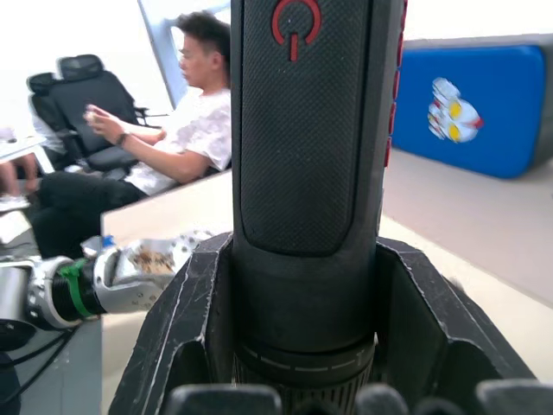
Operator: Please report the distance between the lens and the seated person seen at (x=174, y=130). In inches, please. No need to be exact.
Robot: Close to 54 in.
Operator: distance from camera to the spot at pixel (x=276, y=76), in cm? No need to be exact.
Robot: 6 cm.
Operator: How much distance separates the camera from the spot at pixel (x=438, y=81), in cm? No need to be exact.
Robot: I'd say 55 cm.
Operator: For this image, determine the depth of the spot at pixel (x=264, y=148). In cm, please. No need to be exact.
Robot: About 7 cm from the camera.
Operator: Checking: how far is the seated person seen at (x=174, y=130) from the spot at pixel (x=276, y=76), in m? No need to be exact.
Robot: About 1.41 m apart.
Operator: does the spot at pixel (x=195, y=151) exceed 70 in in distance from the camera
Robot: No.
